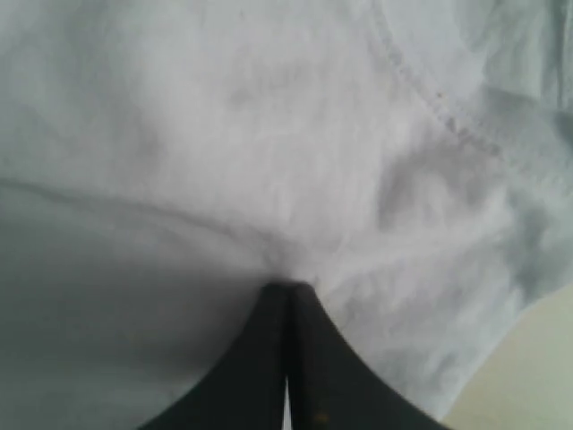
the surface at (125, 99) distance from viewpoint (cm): 10.1
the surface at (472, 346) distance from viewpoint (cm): 12.9
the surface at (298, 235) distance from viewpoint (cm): 11.6
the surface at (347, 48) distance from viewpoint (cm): 11.9
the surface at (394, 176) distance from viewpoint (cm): 12.4
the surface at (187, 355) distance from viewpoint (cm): 11.2
